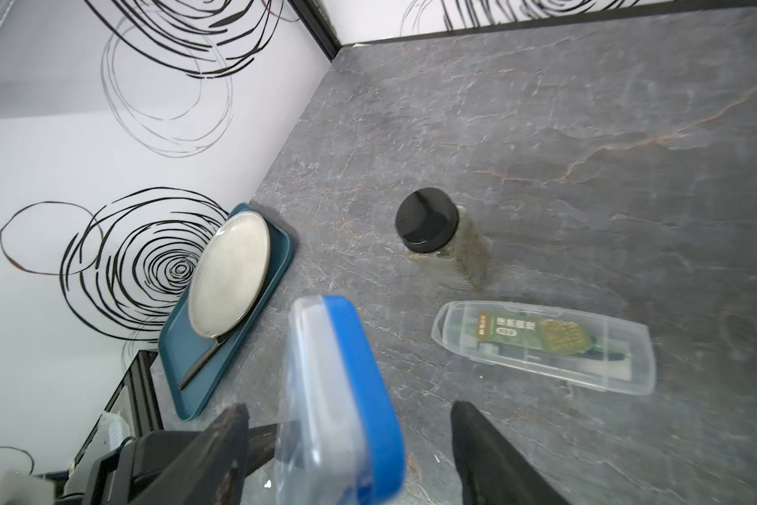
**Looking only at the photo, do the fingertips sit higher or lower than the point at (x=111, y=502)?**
higher

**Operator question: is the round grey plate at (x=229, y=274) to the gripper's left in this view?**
yes

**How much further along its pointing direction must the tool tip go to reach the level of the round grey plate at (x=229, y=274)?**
353mm

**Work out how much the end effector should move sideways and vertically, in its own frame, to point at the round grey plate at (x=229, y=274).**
left: 208mm, then down: 157mm

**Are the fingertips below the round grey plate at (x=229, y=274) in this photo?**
yes

